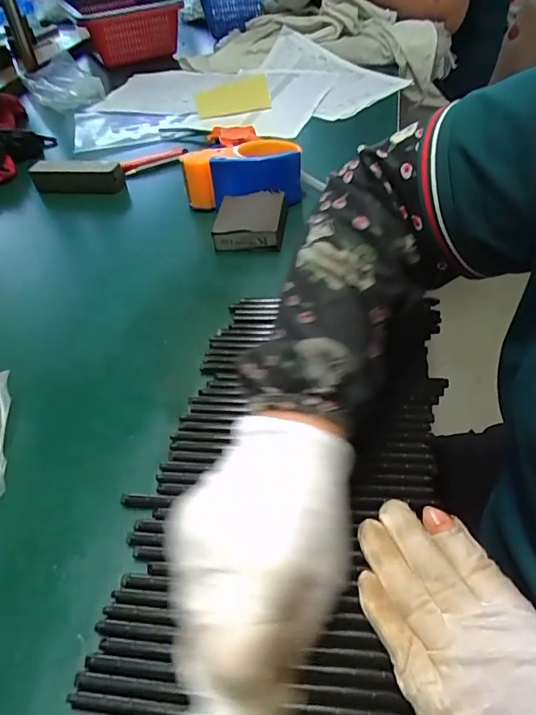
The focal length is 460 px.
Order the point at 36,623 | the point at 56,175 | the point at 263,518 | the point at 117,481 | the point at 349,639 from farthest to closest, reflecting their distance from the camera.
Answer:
the point at 56,175
the point at 117,481
the point at 36,623
the point at 349,639
the point at 263,518

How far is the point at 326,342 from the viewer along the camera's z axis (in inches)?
9.60

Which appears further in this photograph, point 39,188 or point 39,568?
point 39,188

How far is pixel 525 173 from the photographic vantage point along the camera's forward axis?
8.47 inches

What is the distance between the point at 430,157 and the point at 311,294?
9.7cm

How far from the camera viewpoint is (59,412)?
35.1 cm

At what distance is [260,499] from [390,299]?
0.434 feet

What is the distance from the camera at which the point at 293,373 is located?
0.24m

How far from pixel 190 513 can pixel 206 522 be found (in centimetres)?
1.5

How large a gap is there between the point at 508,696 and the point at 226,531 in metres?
0.13

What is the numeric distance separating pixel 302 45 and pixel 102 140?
461mm

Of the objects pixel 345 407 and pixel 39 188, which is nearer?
pixel 345 407

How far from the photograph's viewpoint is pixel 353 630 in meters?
0.23

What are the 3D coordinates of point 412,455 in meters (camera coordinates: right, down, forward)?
(0.093, 0.063, 0.294)

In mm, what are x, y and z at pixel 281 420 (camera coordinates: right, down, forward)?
(7, 33, 239)

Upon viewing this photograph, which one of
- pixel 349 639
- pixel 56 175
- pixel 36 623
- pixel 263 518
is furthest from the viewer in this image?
pixel 56 175

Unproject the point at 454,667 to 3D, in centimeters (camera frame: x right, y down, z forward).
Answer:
(8.0, 13.3, 19.6)

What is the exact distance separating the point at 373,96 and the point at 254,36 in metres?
0.36

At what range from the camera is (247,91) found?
2.645 ft

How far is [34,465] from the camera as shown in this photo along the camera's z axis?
31.7cm

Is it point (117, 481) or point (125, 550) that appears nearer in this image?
point (125, 550)

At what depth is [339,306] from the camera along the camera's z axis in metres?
0.25

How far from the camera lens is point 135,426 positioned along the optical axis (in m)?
0.34
